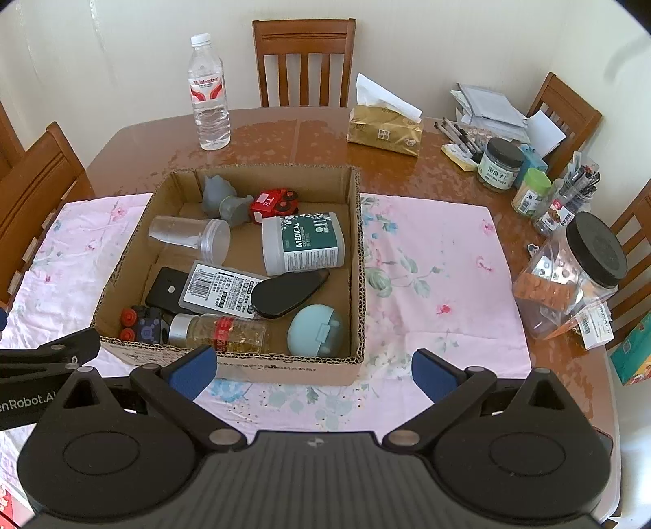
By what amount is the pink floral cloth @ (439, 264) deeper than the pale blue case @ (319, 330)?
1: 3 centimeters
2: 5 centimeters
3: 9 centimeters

3: 9 centimeters

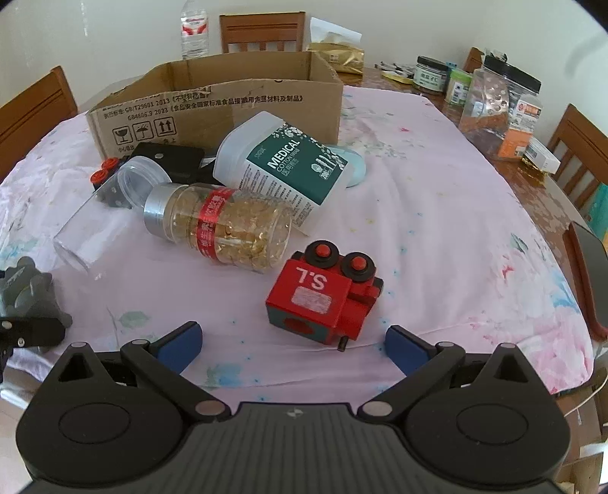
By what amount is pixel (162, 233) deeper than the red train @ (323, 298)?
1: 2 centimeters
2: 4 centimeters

2: 4 centimeters

